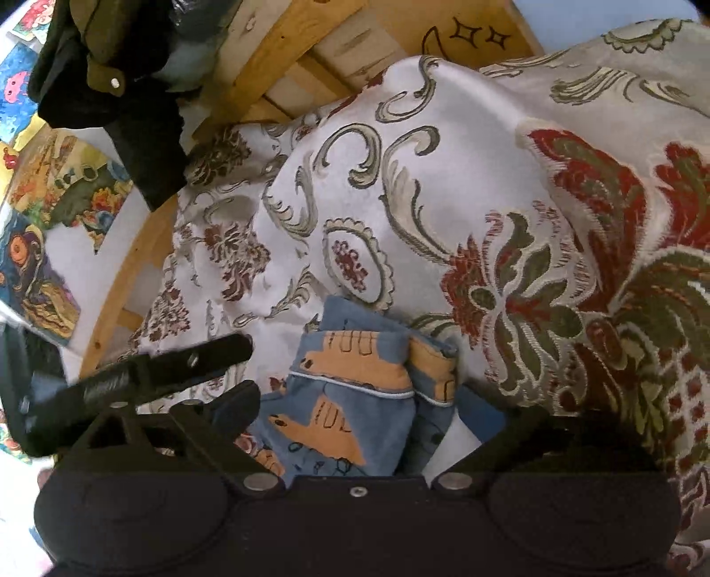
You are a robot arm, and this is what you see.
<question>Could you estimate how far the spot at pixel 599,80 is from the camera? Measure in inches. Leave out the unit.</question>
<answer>3.4</answer>
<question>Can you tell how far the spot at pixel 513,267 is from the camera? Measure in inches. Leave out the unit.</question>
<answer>4.4</answer>
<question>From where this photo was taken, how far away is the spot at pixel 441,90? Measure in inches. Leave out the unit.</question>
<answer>5.0</answer>
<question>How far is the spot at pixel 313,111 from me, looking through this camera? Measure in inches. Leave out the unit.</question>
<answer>16.5</answer>
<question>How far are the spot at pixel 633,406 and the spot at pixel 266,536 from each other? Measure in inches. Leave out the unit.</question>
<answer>3.9</answer>
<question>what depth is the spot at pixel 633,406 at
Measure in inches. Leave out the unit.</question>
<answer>2.7</answer>
